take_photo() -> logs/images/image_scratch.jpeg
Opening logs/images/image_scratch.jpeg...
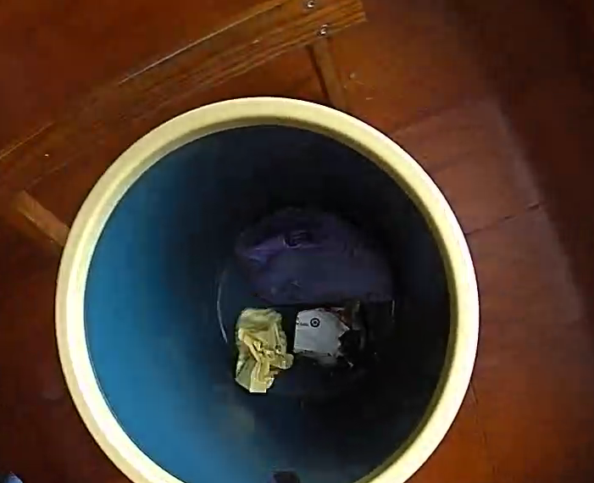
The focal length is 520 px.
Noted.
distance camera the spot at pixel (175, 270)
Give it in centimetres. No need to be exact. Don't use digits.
forty-one centimetres
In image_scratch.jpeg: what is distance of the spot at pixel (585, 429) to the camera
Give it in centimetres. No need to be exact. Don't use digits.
forty-seven centimetres
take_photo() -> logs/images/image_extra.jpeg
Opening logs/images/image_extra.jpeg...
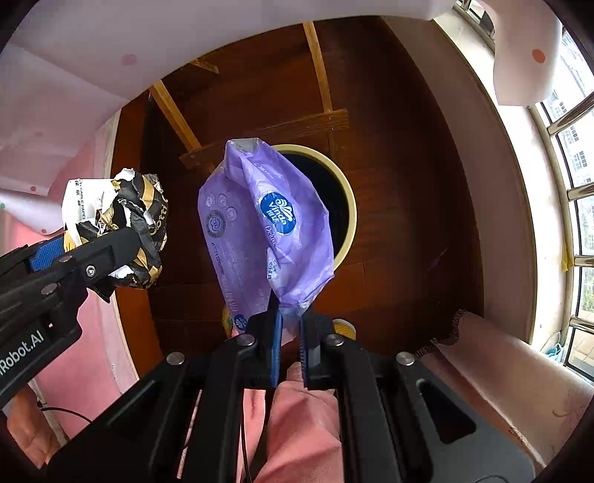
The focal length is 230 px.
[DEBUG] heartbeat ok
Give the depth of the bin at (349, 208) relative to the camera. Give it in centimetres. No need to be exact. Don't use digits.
thirty-five centimetres
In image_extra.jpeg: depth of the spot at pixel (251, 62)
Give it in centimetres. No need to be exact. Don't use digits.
sixty-nine centimetres
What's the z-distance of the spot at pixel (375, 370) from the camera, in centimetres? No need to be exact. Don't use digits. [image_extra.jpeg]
seven centimetres
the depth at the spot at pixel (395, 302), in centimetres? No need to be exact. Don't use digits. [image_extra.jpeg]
fifty-four centimetres
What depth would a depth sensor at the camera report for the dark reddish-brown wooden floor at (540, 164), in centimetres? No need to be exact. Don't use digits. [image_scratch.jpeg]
fifty centimetres
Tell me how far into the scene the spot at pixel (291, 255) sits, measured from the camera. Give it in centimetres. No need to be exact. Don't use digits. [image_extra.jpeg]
eleven centimetres
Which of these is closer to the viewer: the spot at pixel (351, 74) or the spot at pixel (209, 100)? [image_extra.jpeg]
the spot at pixel (351, 74)
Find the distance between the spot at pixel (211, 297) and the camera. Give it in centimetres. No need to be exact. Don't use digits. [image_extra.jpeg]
sixty-seven centimetres
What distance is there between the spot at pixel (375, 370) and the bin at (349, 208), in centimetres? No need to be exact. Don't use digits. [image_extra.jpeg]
thirty centimetres
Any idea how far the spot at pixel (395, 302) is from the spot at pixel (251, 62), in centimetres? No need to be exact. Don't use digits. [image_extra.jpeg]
ninety-six centimetres
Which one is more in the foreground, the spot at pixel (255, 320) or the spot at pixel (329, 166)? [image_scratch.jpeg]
the spot at pixel (329, 166)
